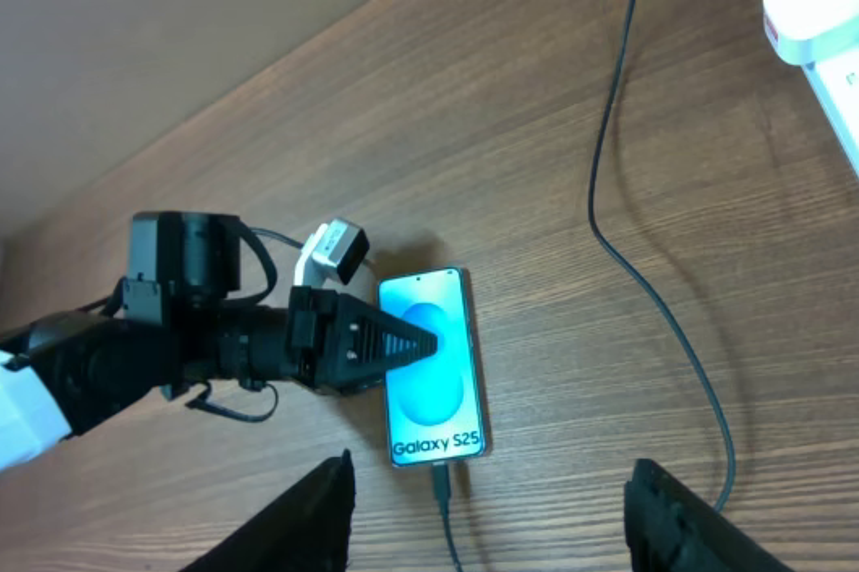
> I'm aiming for the phone: left or right from here?
From what I can see, left.
> Give me the range from the camera to the phone.
390 millimetres from the camera.
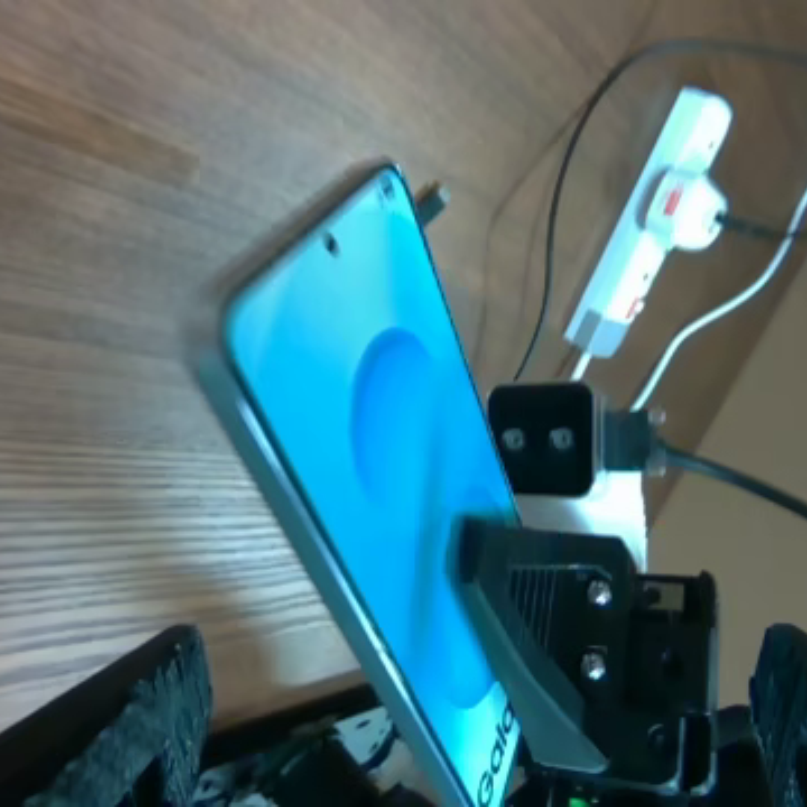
> I'm aiming for the phone: left or right from here?
From what I can see, left.
> Give me the range from the camera to the phone.
122 millimetres from the camera.
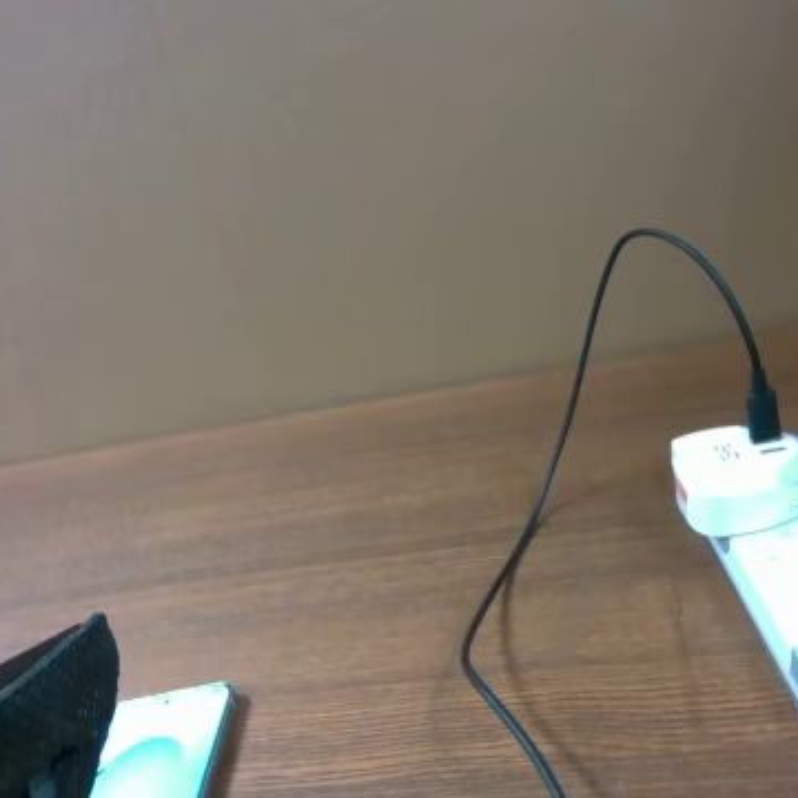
> I'm aiming for the phone: left or right from here?
From what I can see, left.
> Give me the range from the camera to the phone.
338 millimetres from the camera.
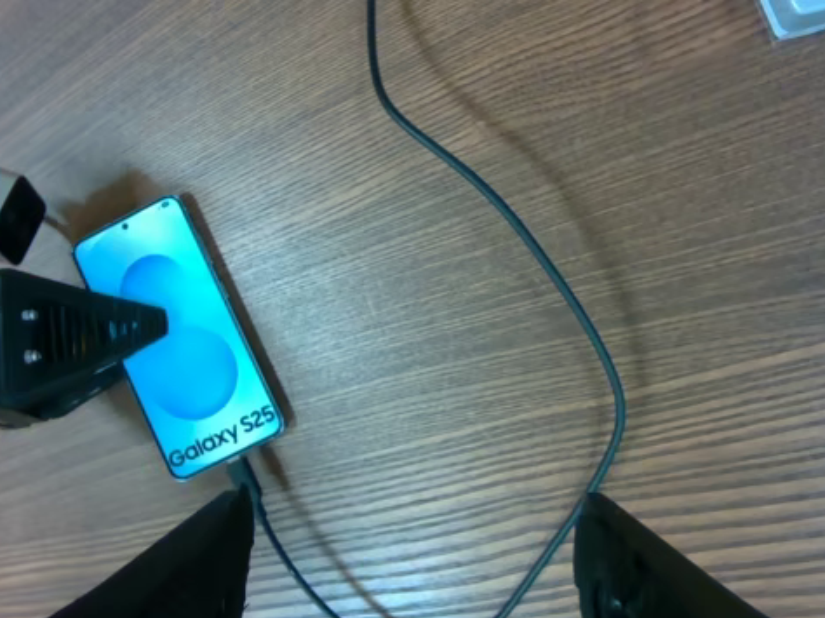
> I'm aiming for the phone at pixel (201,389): left or right from here?
From what I can see, left.
> Give me the range from the camera to the phone.
305 millimetres from the camera.
